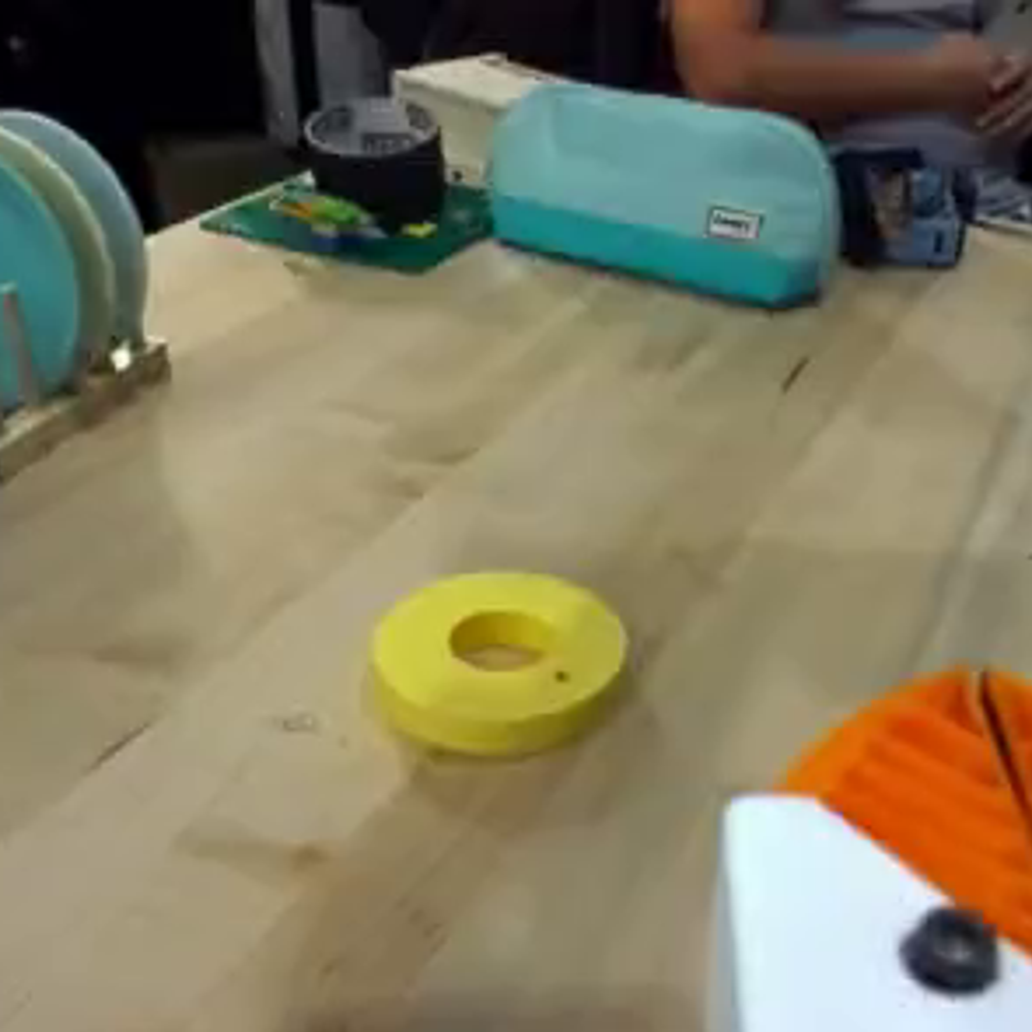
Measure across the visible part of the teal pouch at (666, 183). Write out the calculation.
True size ~ 10.1 cm
Edge pixels: (645, 273), (686, 104)
Size in the image = sqrt((686 - 645)**2 + (273 - 104)**2) = 174 px
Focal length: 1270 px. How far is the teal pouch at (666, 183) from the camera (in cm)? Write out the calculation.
Distance = focal length * true size / size in the image = 1270 * 10.1 / 174 = 73.7 cm
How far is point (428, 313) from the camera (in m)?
0.731
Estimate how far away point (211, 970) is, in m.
0.349
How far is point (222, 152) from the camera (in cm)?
243.3
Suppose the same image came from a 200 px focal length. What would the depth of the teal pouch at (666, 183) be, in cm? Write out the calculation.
Distance = focal length * true size / size in the image = 200 * 10.1 / 174 = 11.6 cm
